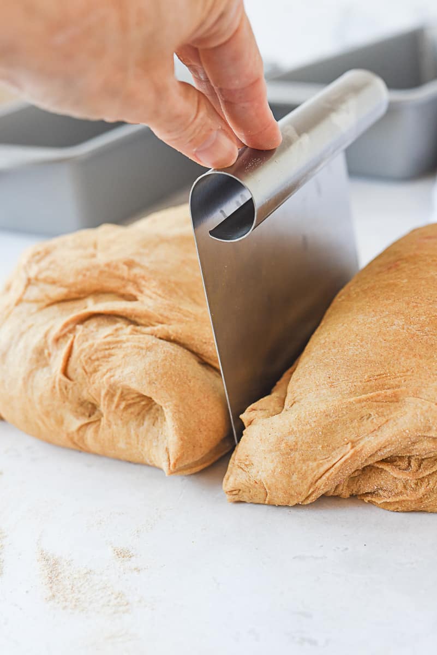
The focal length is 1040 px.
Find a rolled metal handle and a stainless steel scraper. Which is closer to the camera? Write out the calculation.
Rolled metal handle: at (292, 158), depth ≈ 35.1 cm
Stainless steel scraper: at (286, 243), depth ≈ 40.2 cm
Comparison: 35.1 < 40.2
Closer: rolled metal handle
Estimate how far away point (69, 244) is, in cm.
43.2
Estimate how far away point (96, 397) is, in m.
0.379
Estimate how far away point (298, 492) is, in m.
0.347
